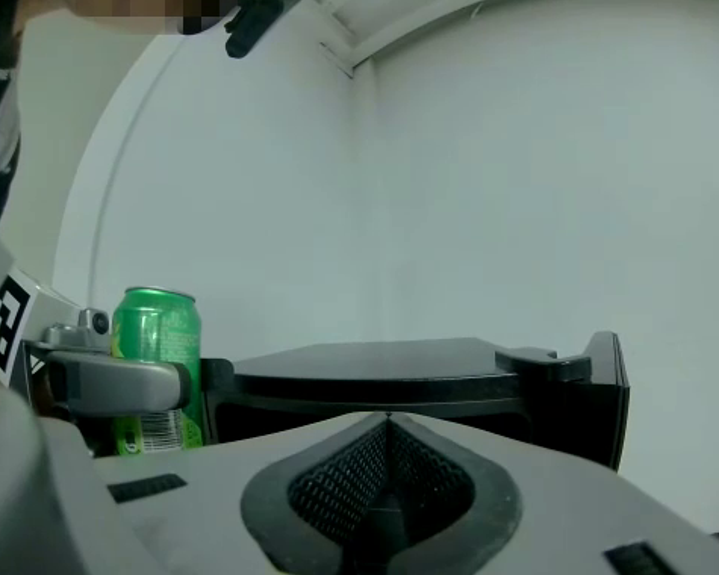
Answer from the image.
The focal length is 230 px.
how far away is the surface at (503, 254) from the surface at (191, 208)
99.7 cm.

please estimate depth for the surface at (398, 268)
96.6 cm.

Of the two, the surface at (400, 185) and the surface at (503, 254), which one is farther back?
The surface at (400, 185).

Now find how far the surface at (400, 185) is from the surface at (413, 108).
45.3 cm.

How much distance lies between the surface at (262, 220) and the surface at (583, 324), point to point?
111.6 cm.

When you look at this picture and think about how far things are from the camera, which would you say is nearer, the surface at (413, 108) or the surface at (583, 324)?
The surface at (583, 324).

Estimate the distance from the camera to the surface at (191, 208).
56.7 cm.

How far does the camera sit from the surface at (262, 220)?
73.8 cm.

